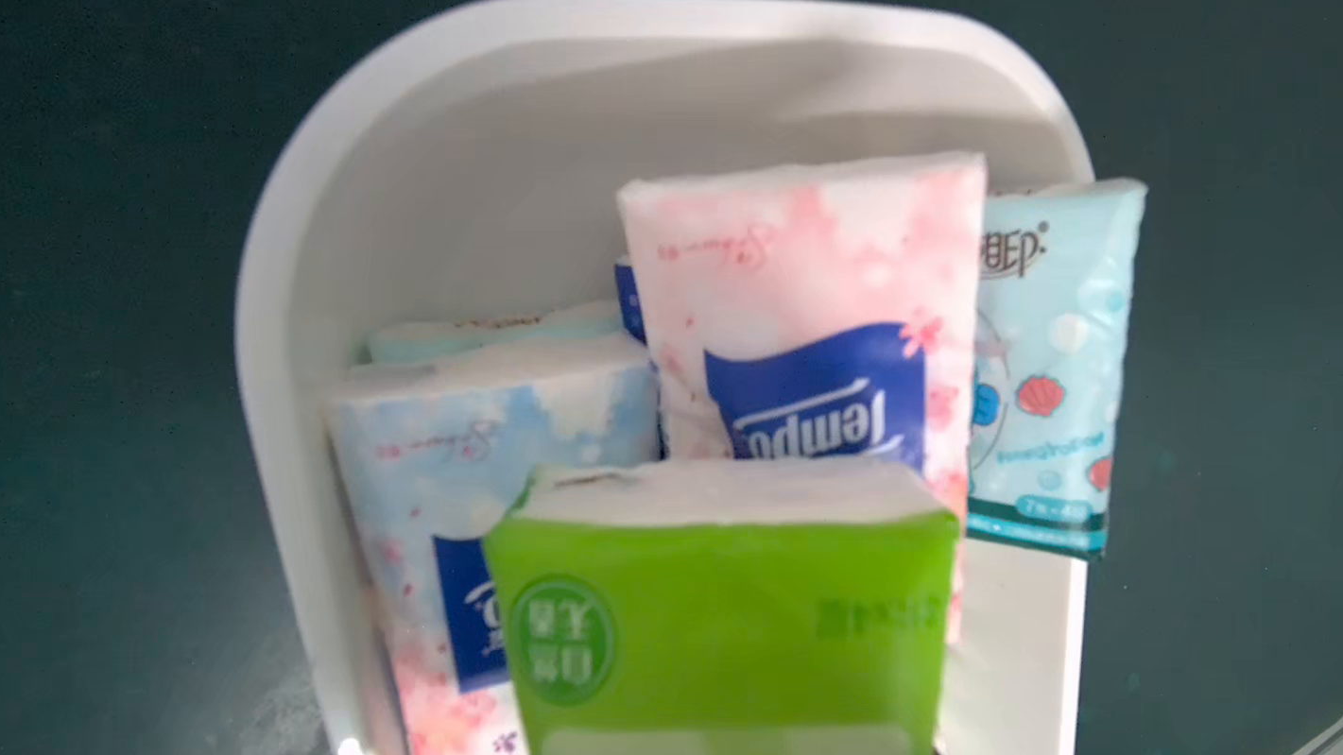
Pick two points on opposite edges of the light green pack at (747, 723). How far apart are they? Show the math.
Actual size ≈ 4.2 cm
Endpoints: (524, 723), (937, 723)
Size in pixels = 937 - 524 = 413 px
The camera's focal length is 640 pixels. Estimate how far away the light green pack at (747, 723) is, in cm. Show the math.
Depth = focal length × actual size / size in pixels = 640 × 4.2 / 413 = 6.5 cm
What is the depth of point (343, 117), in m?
0.081
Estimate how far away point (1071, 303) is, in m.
0.116
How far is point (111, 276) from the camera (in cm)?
12.2
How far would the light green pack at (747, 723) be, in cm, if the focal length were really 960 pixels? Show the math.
Depth = focal length × actual size / size in pixels = 960 × 4.2 / 413 = 9.8 cm
